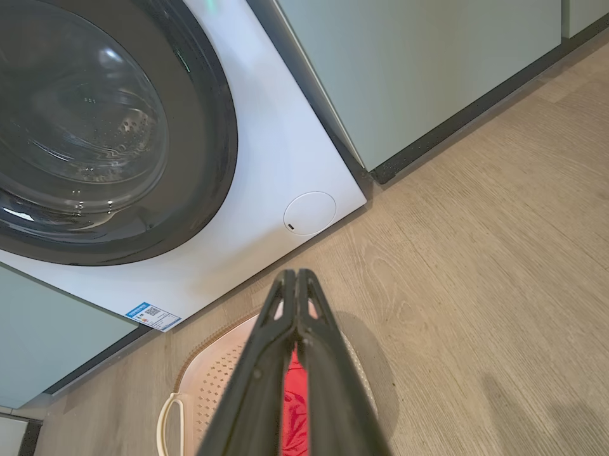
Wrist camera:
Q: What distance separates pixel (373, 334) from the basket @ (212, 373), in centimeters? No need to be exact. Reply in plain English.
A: Estimated: 29 cm.
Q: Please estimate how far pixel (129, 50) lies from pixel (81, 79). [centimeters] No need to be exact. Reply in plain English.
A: Around 9 cm.
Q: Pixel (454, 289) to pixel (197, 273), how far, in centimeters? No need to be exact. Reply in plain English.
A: roughly 50 cm
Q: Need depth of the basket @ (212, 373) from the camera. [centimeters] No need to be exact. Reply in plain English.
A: The depth is 54 cm.
